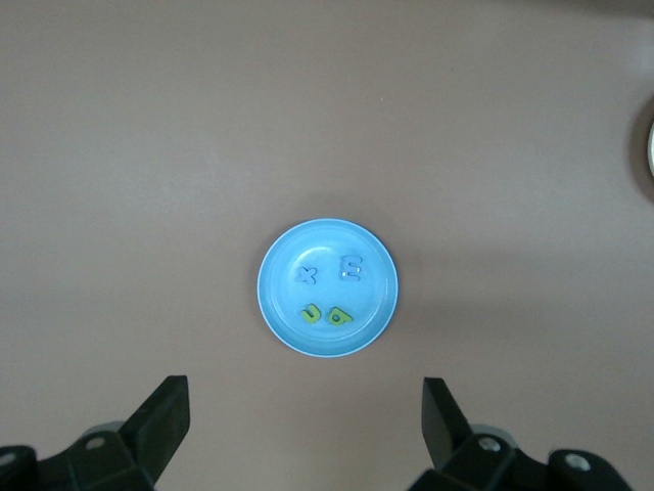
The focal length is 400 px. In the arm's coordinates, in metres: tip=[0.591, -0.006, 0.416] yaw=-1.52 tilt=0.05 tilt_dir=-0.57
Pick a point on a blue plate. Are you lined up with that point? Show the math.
Blue plate: at (328, 275)
Spot straight below the gripper: (315, 279)
Error right in the picture ≈ 0.019 m
Error up in the picture ≈ 0.005 m
Picture right, in the arm's axes = (cos(yaw), sin(yaw)) = (cos(-1.52), sin(-1.52)) = (0.051, -0.999)
Picture up, in the arm's axes = (-sin(yaw), cos(yaw)) = (0.999, 0.051)
Move = error right * picture right + error up * picture up = 0.019 * (0.051, -0.999) + 0.005 * (0.999, 0.051) = (0.006, -0.019) m
New position = tip + move = (0.591, -0.006) + (0.006, -0.019) = (0.597, -0.025) m
Distance to move = sqrt(0.006^2 + (-0.019)^2) = 0.01992 m
Lined up (within 0.02 m)? 0.01992 < 0.02, so yes
